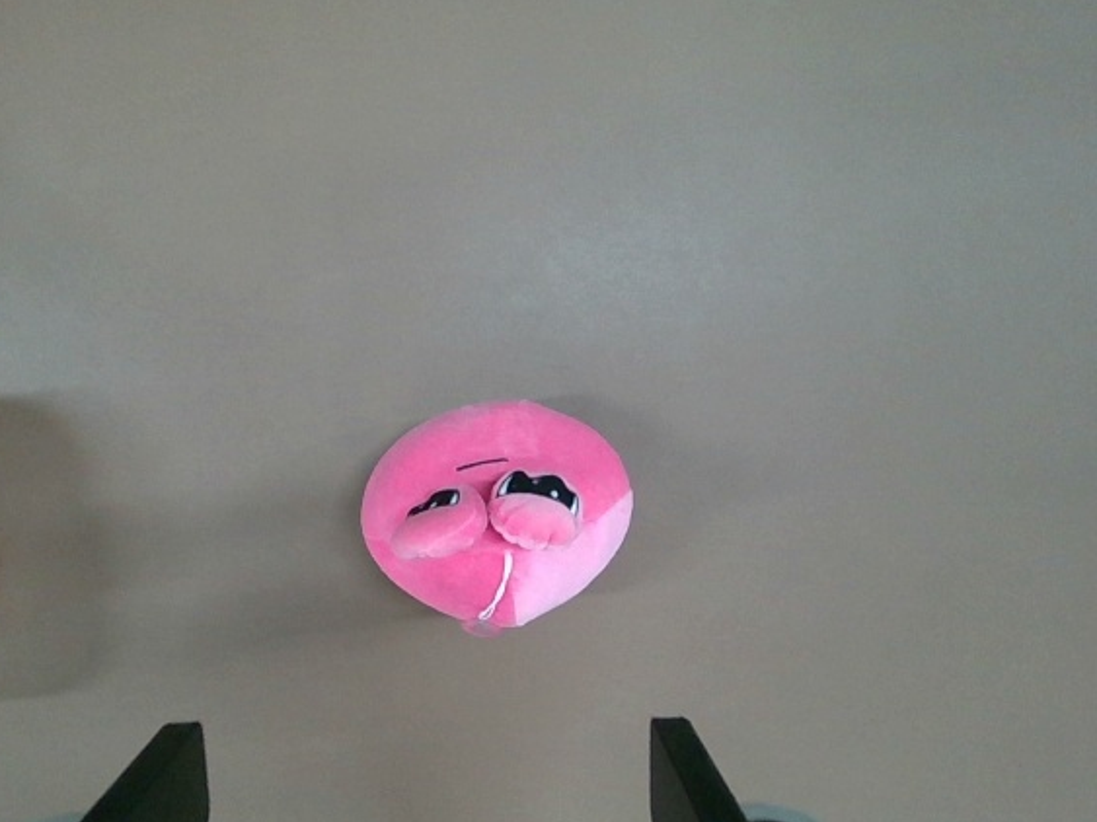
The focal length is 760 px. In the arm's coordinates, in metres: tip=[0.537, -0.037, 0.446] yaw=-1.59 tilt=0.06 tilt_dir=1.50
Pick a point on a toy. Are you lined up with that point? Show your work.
Toy: at (497, 505)
Where the gripper would land: (481, 509)
Offset right in the image ≈ 0.009 m
Offset up in the image ≈ 0.001 m
Image right, in the arm's axes = (cos(yaw), sin(yaw)) = (cos(-1.59), sin(-1.59)) = (-0.019, -1.000)
Image up, in the arm's axes = (-sin(yaw), cos(yaw)) = (1.000, -0.019)
Move = offset right × image right + offset up × image up = 0.009 × (-0.019, -1.000) + 0.001 × (1.000, -0.019) = (0.001, -0.009) m
Goal = tip + move = (0.537, -0.037) + (0.001, -0.009) = (0.538, -0.046) m
Length of the move = √(0.001² + (-0.009)²) = 0.009 m
Lined up (within 0.02 m)? 0.009 < 0.02, so yes
